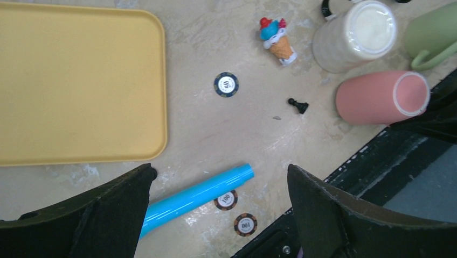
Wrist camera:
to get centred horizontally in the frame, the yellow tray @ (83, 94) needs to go right.
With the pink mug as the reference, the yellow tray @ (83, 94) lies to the left in the picture.
